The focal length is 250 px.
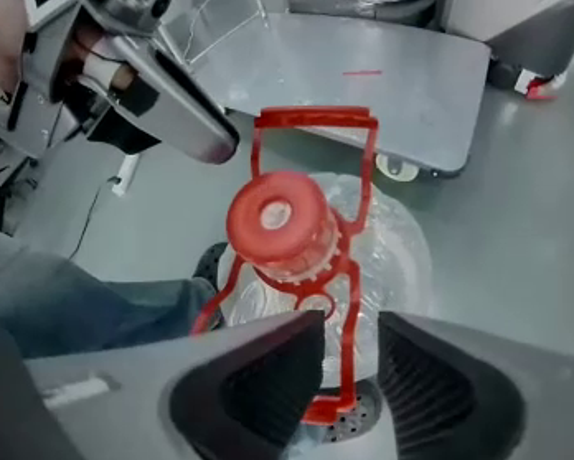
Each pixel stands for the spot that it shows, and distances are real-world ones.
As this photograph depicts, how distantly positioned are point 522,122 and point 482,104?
0.166 m

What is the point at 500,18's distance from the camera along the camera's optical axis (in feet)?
1.471

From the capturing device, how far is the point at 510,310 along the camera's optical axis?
1.508 ft

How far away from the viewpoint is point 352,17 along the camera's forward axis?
0.789 m

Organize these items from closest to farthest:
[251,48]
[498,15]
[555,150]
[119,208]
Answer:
[498,15] < [555,150] < [251,48] < [119,208]

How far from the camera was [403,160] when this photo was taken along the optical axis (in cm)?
50.5

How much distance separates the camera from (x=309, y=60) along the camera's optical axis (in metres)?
0.718

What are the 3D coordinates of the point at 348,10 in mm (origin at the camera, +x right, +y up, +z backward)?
(213, 907, -783)

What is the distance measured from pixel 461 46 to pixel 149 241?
1.284 metres

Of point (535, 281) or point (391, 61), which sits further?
point (391, 61)

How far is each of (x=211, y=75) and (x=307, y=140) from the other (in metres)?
0.455

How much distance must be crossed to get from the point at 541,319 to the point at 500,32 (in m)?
0.927

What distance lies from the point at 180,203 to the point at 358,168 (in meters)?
0.629

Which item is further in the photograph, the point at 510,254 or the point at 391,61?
the point at 391,61

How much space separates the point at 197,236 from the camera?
0.821m

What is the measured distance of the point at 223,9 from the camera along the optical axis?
82.9 centimetres

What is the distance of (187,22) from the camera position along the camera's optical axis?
2.483 feet

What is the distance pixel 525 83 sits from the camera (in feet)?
1.842

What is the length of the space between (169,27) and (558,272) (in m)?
1.460

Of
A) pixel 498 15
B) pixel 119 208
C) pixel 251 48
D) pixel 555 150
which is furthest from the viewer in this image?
pixel 119 208

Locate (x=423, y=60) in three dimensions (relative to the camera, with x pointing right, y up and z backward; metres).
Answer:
(0.401, 0.524, -0.584)

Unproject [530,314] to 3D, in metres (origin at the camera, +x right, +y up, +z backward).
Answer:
(0.587, -0.239, -0.436)

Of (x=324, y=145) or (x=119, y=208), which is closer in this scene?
(x=324, y=145)
